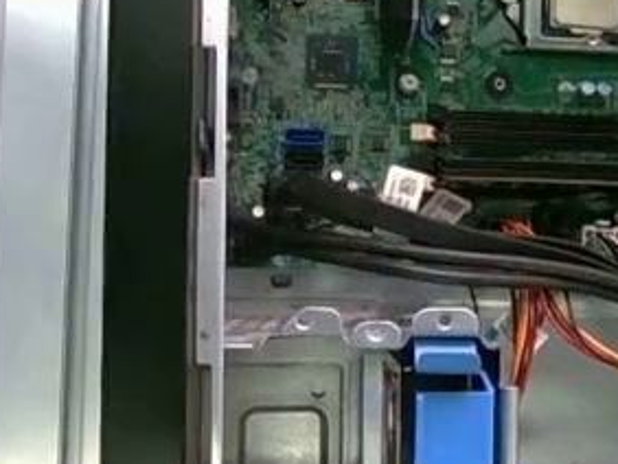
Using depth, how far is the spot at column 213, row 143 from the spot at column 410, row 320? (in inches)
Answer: Approximately 2.6 in.
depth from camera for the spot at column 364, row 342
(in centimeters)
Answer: I'd say 21.9 cm.
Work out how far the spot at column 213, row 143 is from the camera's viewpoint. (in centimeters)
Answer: The camera is 21.3 cm from the spot at column 213, row 143.
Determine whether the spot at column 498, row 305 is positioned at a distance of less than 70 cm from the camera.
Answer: yes
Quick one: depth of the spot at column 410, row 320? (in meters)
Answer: Close to 0.221 m.
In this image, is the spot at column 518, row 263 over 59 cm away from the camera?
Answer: no
